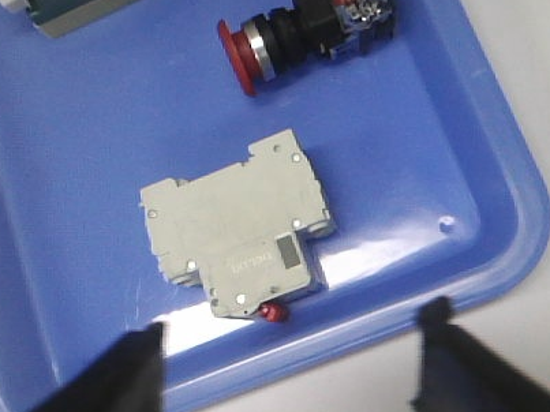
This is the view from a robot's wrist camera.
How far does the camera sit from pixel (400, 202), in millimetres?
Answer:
308 millimetres
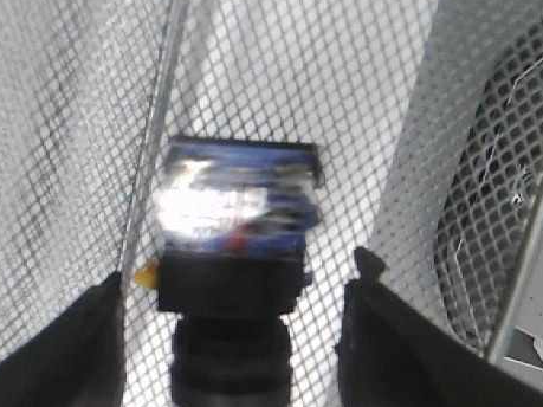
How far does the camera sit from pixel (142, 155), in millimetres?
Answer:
247 millimetres
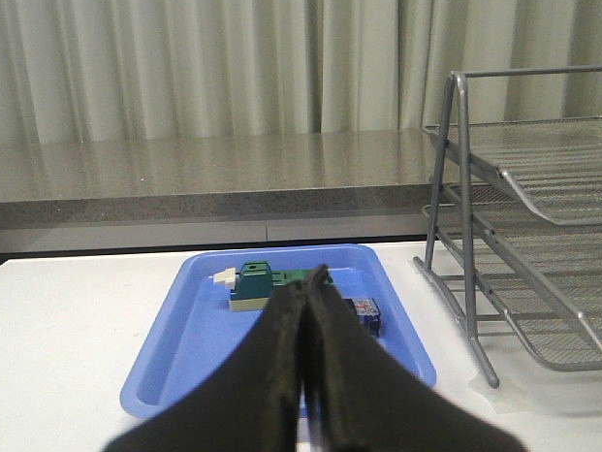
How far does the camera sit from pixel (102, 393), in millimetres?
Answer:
448 millimetres
